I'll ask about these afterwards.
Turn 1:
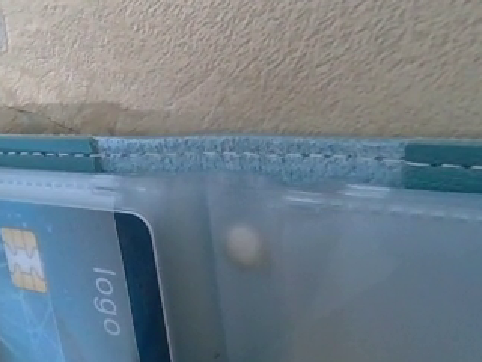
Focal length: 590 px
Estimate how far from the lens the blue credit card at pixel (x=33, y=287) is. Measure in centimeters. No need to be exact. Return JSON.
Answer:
{"estimate_cm": 9}
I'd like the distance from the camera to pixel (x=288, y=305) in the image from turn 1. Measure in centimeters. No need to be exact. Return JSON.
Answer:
{"estimate_cm": 8}
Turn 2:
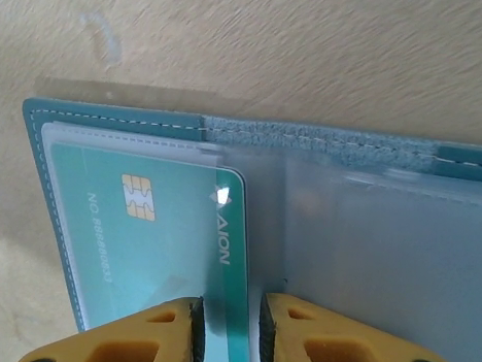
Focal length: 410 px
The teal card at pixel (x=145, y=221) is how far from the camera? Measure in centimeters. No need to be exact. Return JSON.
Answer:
{"estimate_cm": 10}
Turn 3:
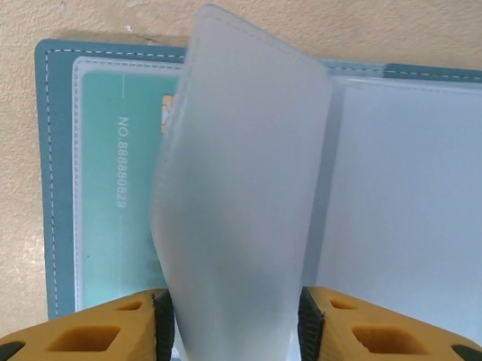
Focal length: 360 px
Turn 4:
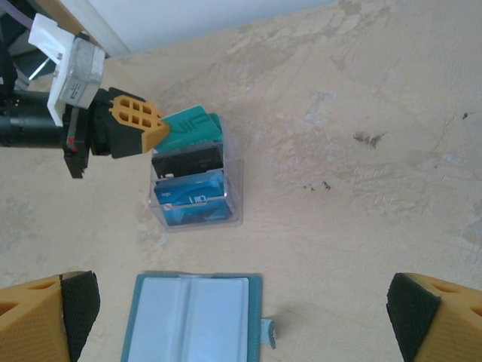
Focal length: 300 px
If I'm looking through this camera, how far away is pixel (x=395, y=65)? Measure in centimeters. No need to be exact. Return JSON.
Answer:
{"estimate_cm": 38}
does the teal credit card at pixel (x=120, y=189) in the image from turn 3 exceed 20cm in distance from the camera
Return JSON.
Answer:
{"estimate": false}
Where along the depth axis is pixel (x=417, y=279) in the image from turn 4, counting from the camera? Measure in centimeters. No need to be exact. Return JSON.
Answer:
{"estimate_cm": 8}
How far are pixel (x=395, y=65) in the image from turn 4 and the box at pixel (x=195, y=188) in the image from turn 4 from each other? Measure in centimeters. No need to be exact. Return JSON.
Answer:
{"estimate_cm": 30}
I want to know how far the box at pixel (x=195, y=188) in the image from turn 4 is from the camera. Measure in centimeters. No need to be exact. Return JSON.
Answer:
{"estimate_cm": 35}
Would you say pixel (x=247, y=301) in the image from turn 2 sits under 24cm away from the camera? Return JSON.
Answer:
{"estimate": true}
